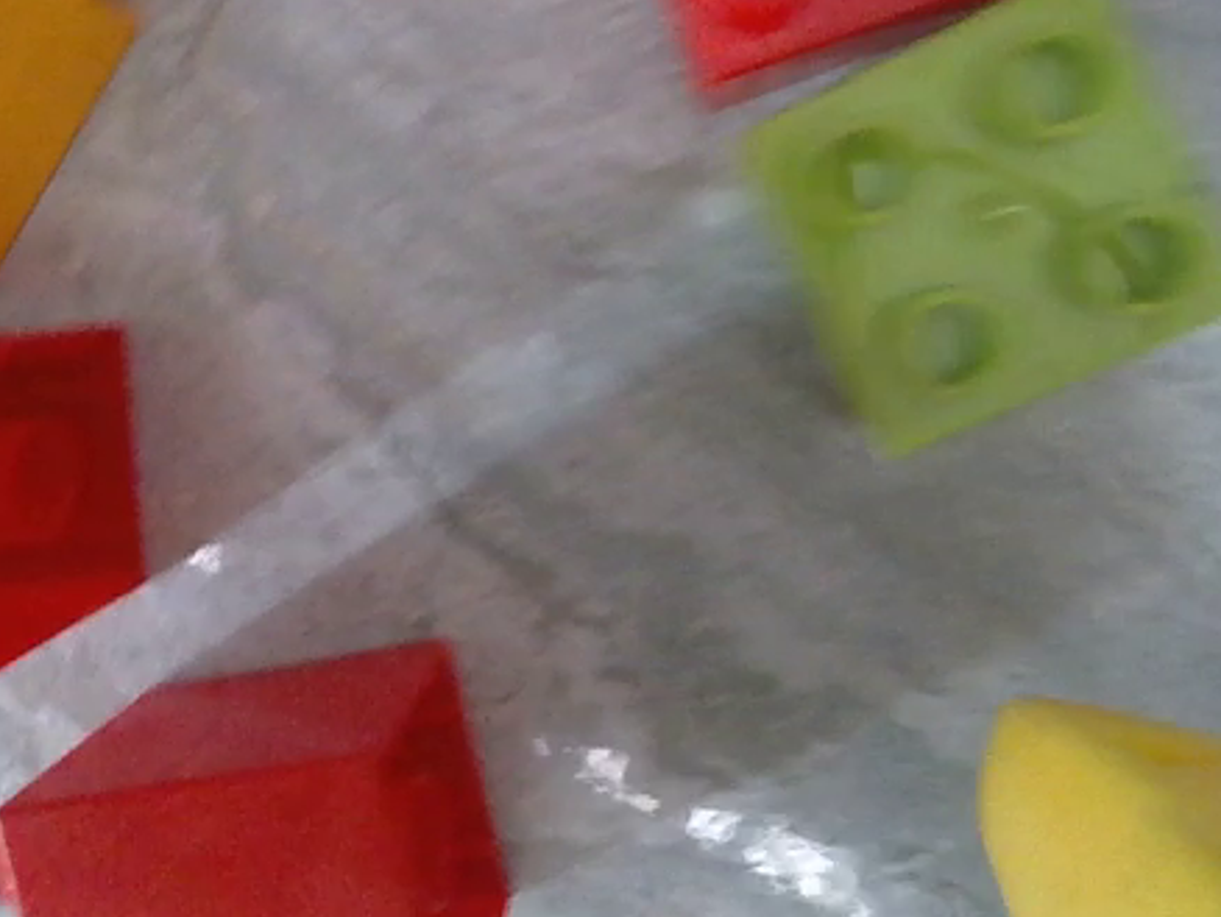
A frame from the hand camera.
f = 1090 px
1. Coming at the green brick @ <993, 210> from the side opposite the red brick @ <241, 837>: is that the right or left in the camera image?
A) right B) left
A) right
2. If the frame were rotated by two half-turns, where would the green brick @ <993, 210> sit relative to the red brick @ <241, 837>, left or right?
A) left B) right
B) right
